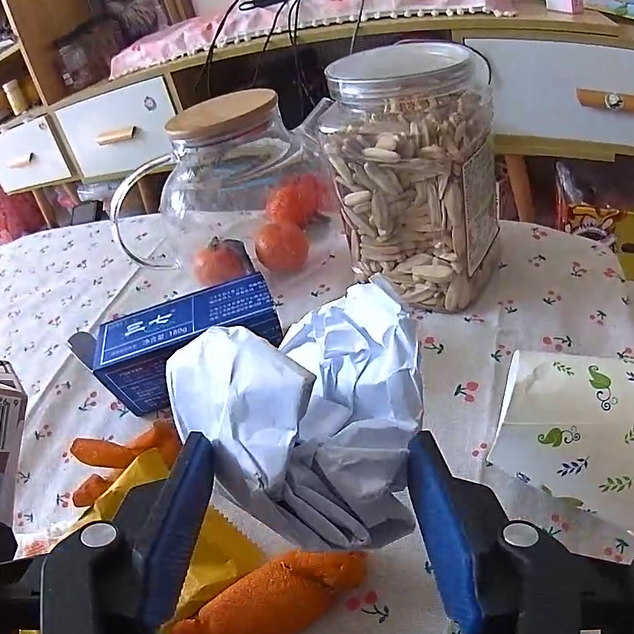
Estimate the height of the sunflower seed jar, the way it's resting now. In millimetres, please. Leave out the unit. 148
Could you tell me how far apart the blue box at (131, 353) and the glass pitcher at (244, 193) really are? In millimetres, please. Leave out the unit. 136
